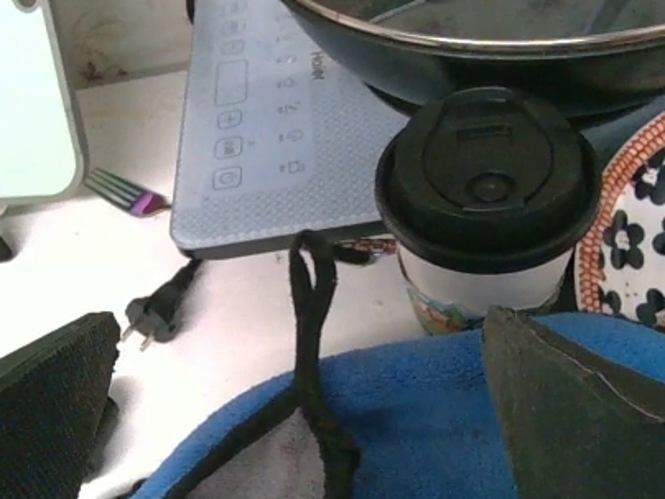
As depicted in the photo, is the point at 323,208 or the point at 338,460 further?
the point at 323,208

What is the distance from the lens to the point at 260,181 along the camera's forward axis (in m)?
0.370

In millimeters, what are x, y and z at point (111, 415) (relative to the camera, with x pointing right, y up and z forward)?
(-116, -87, 332)

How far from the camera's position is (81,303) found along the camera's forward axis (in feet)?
1.300

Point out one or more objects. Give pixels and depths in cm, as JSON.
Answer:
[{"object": "cup", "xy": [484, 206], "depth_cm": 23.5}, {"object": "blue mitt", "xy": [427, 461], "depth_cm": 23.0}]

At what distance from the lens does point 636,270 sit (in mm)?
298

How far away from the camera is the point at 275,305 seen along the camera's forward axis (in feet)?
1.230

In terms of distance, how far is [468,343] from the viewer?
242mm

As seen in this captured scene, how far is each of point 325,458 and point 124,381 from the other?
182 millimetres

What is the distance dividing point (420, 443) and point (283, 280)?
168mm

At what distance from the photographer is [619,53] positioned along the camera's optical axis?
0.257 meters

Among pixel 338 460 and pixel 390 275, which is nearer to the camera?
pixel 338 460

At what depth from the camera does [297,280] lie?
23.9 cm

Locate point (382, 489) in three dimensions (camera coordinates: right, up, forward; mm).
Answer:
(17, -83, 223)

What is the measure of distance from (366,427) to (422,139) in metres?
0.115

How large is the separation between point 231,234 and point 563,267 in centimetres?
17.0

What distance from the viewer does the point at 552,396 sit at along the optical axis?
0.365 feet

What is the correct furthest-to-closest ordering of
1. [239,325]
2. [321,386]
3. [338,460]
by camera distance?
[239,325]
[321,386]
[338,460]
